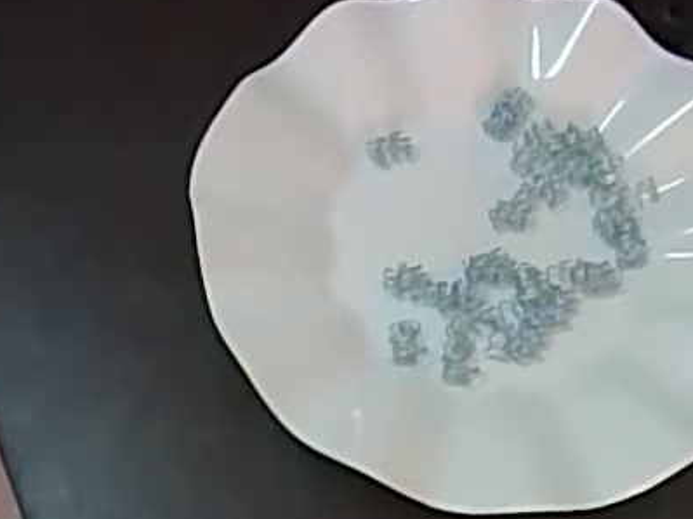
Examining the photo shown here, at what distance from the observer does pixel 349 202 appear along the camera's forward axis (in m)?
0.37

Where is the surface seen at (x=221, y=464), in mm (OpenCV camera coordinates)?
(-39, 63, 335)

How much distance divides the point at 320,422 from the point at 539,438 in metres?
0.07

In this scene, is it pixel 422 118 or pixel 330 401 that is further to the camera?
pixel 422 118

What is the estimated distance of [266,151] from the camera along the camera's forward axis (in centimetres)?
36.5

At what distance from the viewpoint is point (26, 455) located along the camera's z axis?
1.095 ft

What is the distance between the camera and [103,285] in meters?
0.37

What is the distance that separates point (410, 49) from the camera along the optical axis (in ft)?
1.27

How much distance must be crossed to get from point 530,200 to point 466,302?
4.6cm

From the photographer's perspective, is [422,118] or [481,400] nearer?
[481,400]

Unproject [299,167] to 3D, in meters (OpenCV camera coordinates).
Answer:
(-0.016, -0.031, 0.369)

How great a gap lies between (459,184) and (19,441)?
0.547 feet

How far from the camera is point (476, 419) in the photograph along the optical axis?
0.34 m

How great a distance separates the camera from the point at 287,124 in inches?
14.62

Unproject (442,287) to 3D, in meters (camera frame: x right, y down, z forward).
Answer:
(0.031, 0.009, 0.357)

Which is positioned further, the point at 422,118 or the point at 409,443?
the point at 422,118

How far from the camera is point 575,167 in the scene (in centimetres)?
37.9

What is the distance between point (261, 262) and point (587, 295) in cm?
10.8

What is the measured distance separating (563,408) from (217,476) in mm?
109

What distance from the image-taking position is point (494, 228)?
369mm

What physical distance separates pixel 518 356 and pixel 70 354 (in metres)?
0.14
